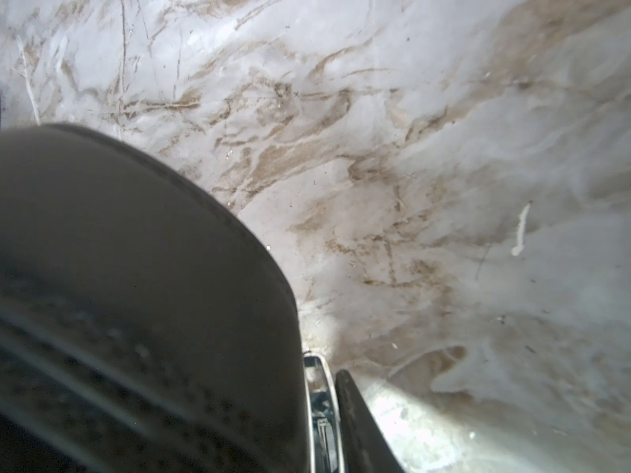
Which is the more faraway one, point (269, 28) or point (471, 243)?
point (269, 28)
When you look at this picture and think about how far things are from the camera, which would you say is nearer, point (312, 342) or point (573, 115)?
point (573, 115)
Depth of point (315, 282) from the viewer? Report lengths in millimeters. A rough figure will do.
~134 millimetres
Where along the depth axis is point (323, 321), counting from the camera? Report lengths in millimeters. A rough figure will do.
~133 millimetres
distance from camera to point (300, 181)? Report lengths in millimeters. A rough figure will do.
~139 millimetres
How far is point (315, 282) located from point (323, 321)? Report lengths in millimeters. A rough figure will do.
~18 millimetres
